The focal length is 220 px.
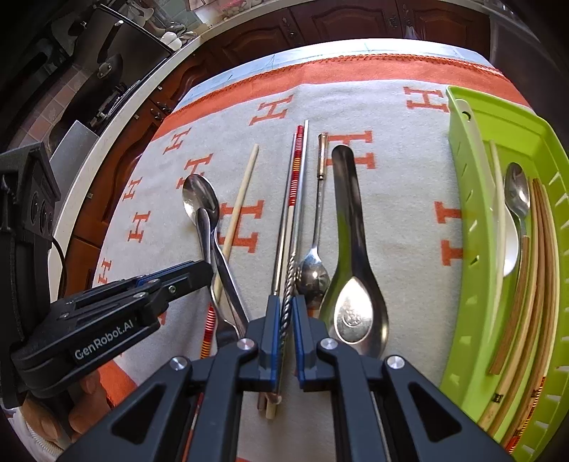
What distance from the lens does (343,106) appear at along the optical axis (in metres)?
0.182

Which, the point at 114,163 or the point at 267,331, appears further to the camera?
the point at 114,163

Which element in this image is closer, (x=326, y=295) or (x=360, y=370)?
(x=360, y=370)

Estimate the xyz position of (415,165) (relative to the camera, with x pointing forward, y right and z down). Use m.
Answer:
(0.135, 0.097, -0.060)

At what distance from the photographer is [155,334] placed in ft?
0.565

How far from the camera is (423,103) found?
5.87 inches

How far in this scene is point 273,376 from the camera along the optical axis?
65 millimetres

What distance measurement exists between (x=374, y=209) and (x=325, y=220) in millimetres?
35

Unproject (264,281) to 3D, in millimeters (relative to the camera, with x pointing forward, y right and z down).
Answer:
(149, -15, 26)

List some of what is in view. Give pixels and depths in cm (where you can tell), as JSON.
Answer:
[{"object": "red-banded chopstick", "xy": [294, 167], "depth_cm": 17.2}, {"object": "twisted metal chopstick", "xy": [286, 302]}, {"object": "green tray", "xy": [473, 199]}, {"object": "teaspoon", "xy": [313, 274], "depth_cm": 13.2}, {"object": "white chopstick", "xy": [242, 199], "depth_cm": 18.3}, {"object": "white spoon", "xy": [510, 249]}]

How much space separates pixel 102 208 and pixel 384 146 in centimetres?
52.8

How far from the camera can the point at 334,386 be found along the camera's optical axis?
0.205 ft

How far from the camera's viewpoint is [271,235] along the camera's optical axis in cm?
16.0

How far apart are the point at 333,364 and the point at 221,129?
0.280 m

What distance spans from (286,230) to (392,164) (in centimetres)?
9.5

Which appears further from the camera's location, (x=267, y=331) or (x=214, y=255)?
(x=214, y=255)

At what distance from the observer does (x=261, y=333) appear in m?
0.087

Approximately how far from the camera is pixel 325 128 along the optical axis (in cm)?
17.8
